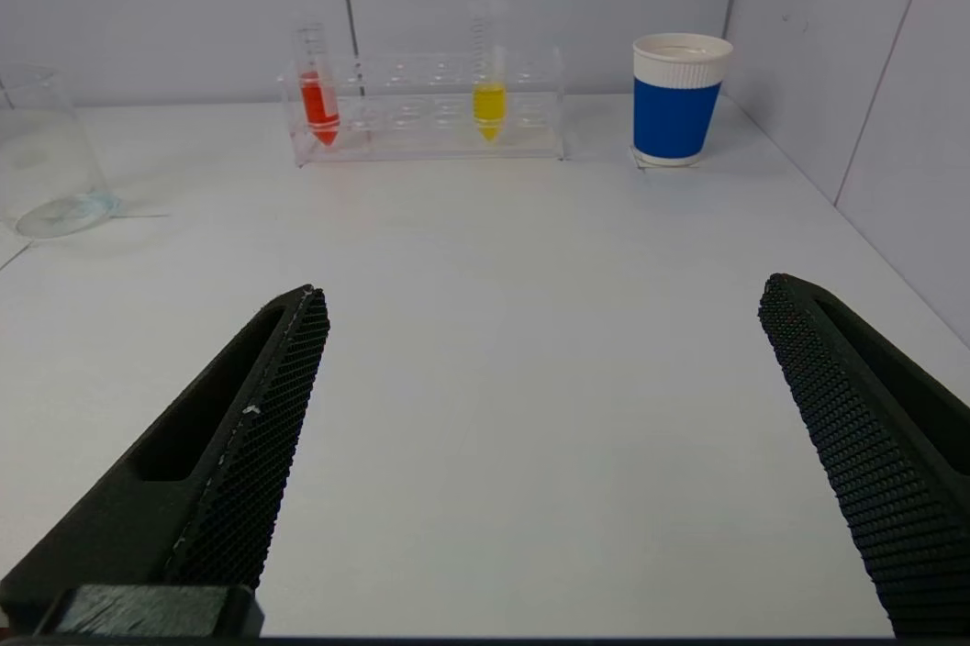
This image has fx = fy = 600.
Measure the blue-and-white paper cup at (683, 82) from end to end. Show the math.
True size ≈ 10.7 cm
Opposite edges: (683, 33), (683, 164)
Apparent size = 164 - 33 = 131 px
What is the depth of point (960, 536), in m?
0.070
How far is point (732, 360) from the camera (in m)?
0.314
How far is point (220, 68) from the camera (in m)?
0.652
